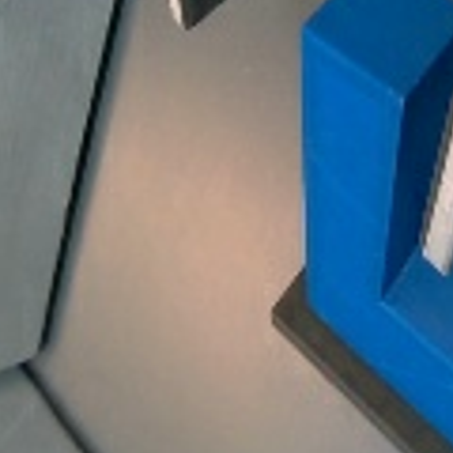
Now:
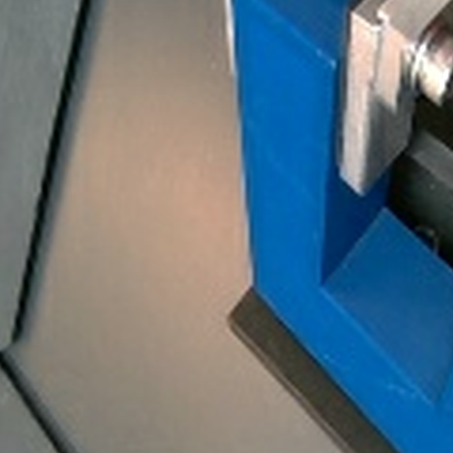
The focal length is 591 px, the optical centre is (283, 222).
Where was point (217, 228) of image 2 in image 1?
[251, 230]
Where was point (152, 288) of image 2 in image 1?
[184, 292]
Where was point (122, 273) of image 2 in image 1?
[153, 278]
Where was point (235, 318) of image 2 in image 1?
[279, 315]
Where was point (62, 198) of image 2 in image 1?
[90, 206]
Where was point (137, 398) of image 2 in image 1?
[169, 402]
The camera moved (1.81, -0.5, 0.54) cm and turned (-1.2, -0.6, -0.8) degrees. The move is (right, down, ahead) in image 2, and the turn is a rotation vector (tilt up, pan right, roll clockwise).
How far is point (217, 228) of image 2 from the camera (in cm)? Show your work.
Match in image 1: (251, 230)
Lens distortion: small
With the camera's turn undone = (251, 230) rotated by (1.2, 0.6, 0.8) degrees = (257, 217)
Shift in x = 257 - 217 = 40 px
Pixels from centre = 257 - 283 = -26 px
Depth = (focal length * move right - pixels from centre * move ahead) / shift = (591 * 1.81 - (-26) * 0.54) / 40 = (1069.71 - (-14.04)) / 40 = 1083.75 / 40 = 27.1 cm
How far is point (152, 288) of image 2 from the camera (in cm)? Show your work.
Match in image 1: (184, 292)
Lens distortion: small, but non-square pixels can throw off triangulation
Depth: about 29.2 cm
